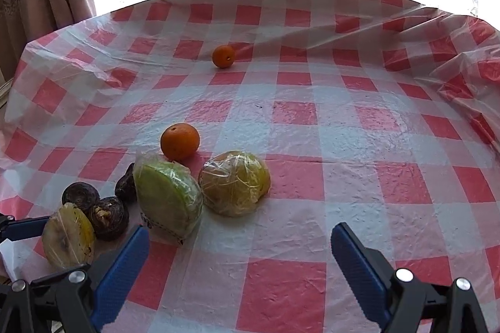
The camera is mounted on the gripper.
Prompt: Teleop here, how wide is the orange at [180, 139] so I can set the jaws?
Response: approx. 42mm

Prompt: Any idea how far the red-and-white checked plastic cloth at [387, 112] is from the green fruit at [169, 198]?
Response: approx. 296mm

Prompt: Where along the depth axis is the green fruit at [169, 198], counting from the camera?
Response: approx. 156mm

